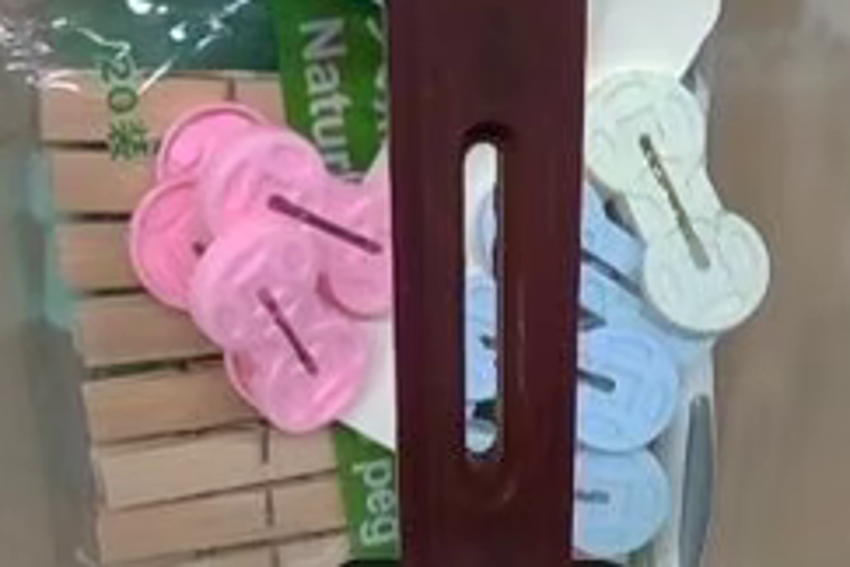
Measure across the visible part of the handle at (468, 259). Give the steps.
Actual size ≈ 2.0 cm
Edge pixels: (393, 259), (578, 259)
Size in pixels = 578 - 393 = 185 px
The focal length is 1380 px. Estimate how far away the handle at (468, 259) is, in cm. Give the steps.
Depth = focal length * actual size / size in pixels = 1380 * 2.0 / 185 = 14.9 cm
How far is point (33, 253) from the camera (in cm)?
28.6
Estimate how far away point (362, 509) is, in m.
0.295
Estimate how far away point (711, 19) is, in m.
0.272
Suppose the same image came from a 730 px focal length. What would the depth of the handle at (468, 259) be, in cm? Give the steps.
Depth = focal length * actual size / size in pixels = 730 * 2.0 / 185 = 7.9 cm
